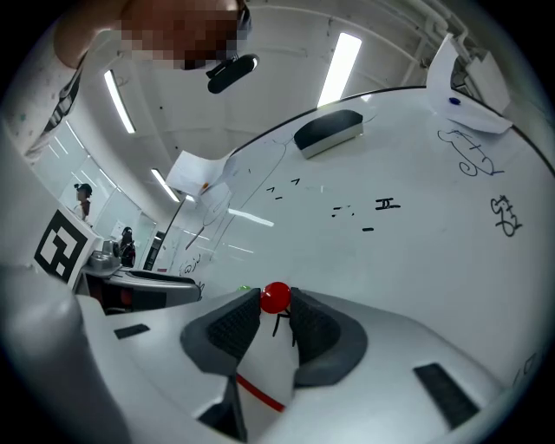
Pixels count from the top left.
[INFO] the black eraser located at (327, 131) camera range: 0.170 m
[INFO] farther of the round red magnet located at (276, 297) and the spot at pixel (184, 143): The spot at pixel (184, 143)
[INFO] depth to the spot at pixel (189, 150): 2.568 m
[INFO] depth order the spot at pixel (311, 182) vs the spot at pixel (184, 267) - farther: The spot at pixel (184, 267)
